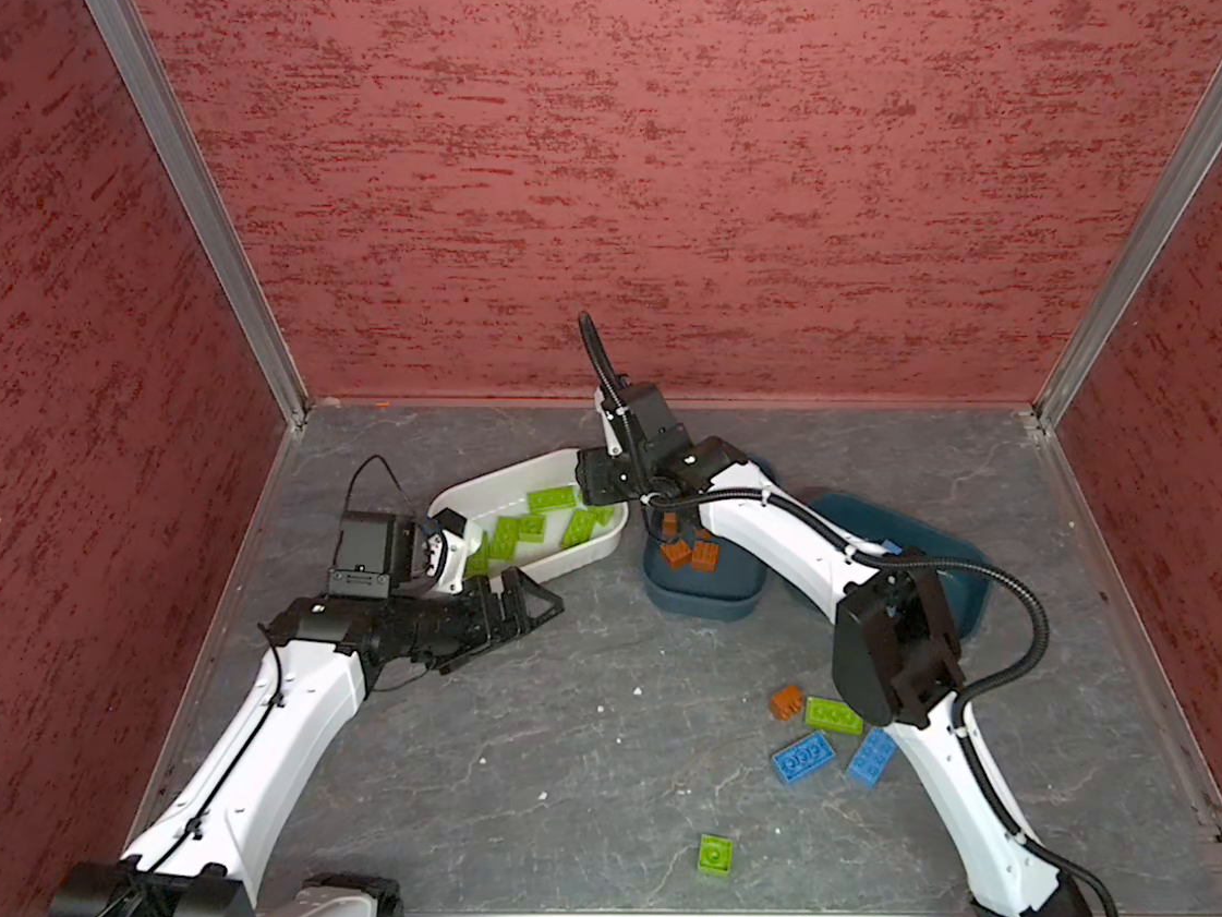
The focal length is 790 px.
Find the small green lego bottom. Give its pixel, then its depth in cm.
(716, 854), 83.4 cm
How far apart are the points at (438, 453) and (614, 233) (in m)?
0.420
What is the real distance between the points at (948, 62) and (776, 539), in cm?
59.6
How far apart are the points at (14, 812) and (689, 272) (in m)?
0.938
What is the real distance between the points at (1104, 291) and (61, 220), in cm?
126.5
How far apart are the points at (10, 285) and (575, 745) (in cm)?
70.8
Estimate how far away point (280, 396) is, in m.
1.238
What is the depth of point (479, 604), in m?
0.725
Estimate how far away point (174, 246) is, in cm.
97.1
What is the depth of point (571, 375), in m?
1.250
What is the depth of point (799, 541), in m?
0.671
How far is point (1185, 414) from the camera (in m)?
0.990
